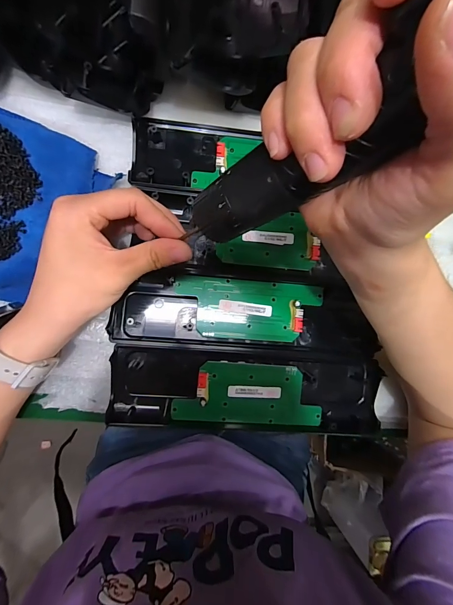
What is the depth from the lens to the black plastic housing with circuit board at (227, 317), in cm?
29.5
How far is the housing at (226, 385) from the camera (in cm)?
29.3
